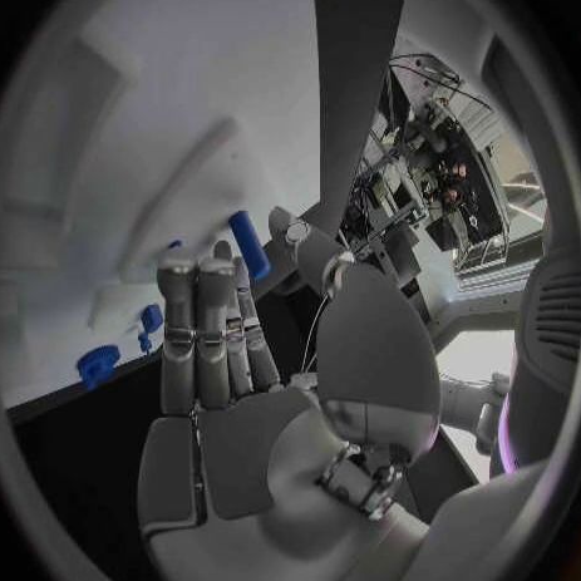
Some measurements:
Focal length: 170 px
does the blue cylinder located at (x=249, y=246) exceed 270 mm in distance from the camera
No.

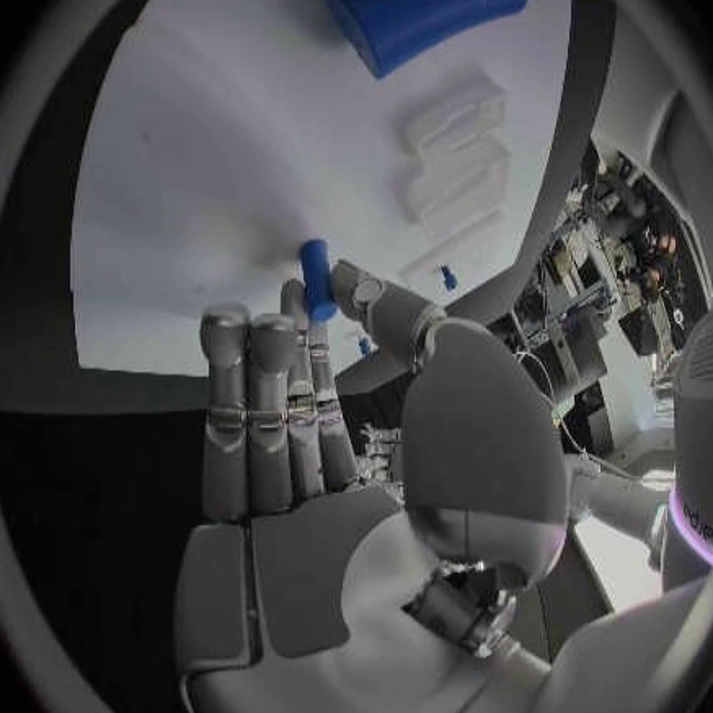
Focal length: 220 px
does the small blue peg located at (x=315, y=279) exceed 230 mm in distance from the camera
No.

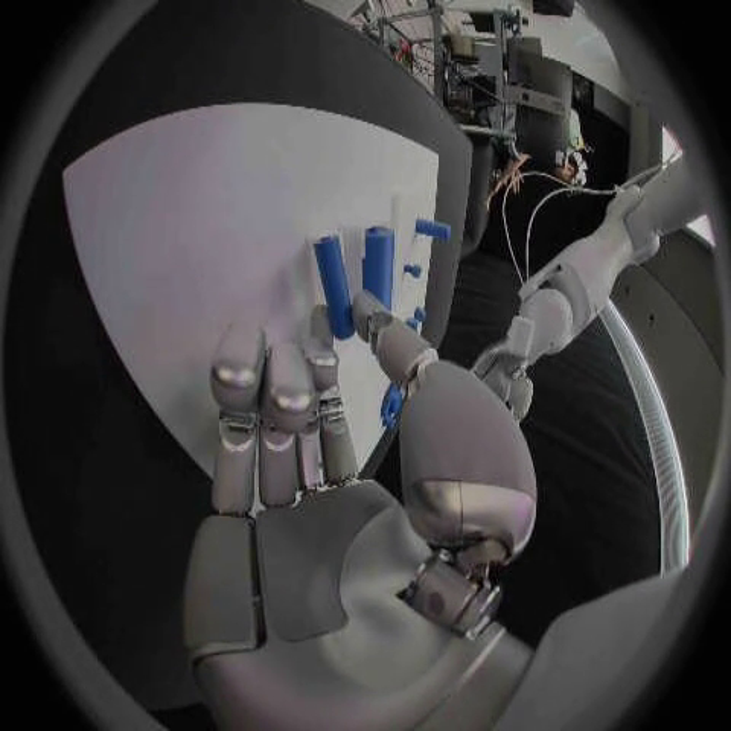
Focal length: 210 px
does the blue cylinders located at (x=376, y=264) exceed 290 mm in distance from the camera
No.

